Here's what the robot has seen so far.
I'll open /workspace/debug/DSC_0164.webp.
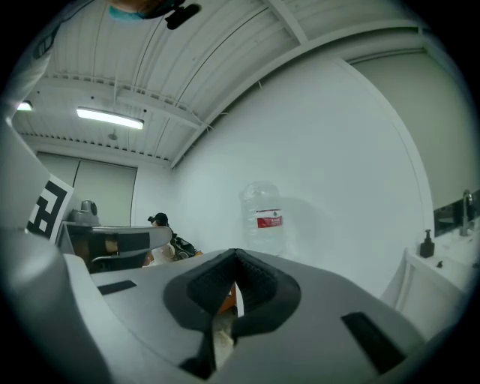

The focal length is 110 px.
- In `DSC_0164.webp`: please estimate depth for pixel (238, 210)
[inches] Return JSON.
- {"result_in": 44.5}
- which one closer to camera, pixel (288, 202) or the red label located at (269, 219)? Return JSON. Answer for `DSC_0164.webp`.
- {"result": "red label located at (269, 219)"}
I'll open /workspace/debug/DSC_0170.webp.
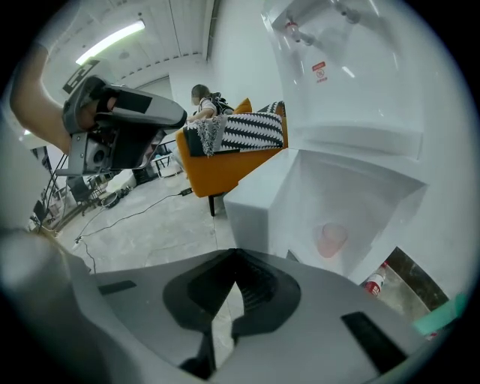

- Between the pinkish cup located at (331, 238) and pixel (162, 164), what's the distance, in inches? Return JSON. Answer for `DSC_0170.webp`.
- {"result_in": 123.0}
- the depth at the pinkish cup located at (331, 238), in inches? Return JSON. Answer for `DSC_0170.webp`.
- {"result_in": 9.8}
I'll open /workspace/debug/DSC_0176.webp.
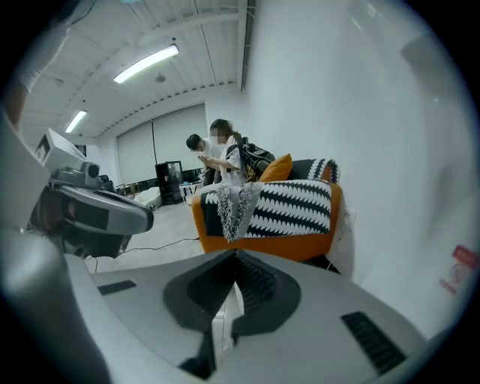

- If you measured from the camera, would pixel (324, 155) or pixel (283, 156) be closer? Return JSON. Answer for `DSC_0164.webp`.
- {"result": "pixel (324, 155)"}
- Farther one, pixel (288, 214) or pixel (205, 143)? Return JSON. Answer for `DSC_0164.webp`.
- {"result": "pixel (205, 143)"}
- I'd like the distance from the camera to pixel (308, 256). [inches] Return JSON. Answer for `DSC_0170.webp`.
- {"result_in": 13.0}
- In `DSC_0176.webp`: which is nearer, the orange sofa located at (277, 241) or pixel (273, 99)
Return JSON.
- {"result": "orange sofa located at (277, 241)"}
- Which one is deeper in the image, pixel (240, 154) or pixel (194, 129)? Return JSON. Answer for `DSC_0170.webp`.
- {"result": "pixel (240, 154)"}
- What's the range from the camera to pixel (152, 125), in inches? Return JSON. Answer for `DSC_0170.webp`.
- {"result_in": 3.7}
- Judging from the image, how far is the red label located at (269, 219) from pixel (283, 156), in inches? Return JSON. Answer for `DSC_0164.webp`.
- {"result_in": 21.4}
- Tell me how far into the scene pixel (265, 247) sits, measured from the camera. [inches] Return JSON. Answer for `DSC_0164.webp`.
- {"result_in": 23.1}
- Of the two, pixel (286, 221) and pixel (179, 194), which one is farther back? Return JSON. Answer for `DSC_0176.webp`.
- {"result": "pixel (179, 194)"}
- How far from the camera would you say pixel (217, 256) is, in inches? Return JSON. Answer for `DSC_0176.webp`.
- {"result_in": 3.7}
